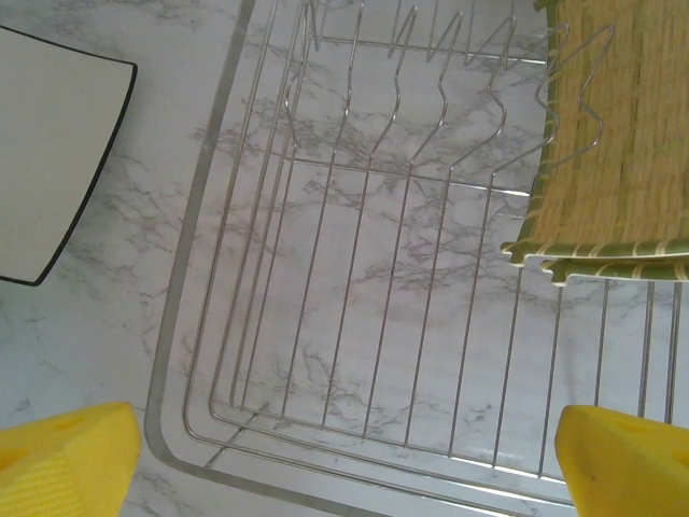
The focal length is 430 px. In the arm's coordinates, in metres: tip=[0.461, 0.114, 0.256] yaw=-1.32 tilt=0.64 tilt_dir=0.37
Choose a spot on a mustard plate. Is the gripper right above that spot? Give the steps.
Mustard plate: at (614, 129)
Spot straight below the gripper: (376, 373)
Error right in the image ≈ 0.152 m
Error up in the image ≈ 0.152 m
Image right, in the arm's axes = (cos(yaw), sin(yaw)) = (cos(-1.32), sin(-1.32)) = (0.248, -0.969)
Image up, in the arm's axes = (-sin(yaw), cos(yaw)) = (0.969, 0.248)
Move = error right × image right + error up × image up = 0.152 × (0.248, -0.969) + 0.152 × (0.969, 0.248) = (0.185, -0.110) m
New position = tip + move = (0.461, 0.114) + (0.185, -0.110) = (0.646, 0.004) m
Distance to move = √(0.185² + (-0.110)²) = 0.215 m
Lined up (within 0.02 m)? 0.215 ≥ 0.02, so no
